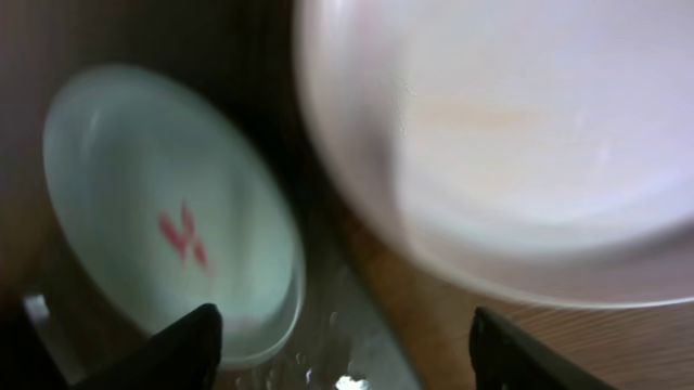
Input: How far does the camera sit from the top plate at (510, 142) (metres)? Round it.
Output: 0.14 m
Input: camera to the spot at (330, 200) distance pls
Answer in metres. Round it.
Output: 0.19 m
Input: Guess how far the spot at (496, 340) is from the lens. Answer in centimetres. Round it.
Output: 8 cm
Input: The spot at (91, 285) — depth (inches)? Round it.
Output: 13 in
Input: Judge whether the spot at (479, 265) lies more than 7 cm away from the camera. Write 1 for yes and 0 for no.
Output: 1
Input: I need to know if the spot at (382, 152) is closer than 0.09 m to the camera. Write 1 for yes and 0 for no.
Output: 0
